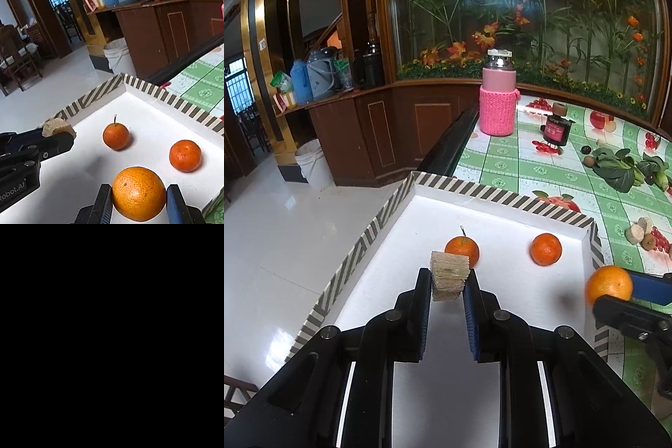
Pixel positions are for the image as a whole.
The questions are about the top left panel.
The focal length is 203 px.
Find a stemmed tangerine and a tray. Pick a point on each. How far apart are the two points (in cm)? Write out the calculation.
Stemmed tangerine: pixel (115, 136), depth: about 23.1 cm
Tray: pixel (203, 112), depth: about 21.0 cm
Gap across the image: about 9.9 cm
Depth gap = 23.1 - 21.0 = 2.1 cm
Total distance = sqrt(gap across the image^2 + depth gap^2) = sqrt(9.9^2 + 2.1^2) = 10.1 cm
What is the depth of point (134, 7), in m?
1.226
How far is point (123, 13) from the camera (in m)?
1.331
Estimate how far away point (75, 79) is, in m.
2.336
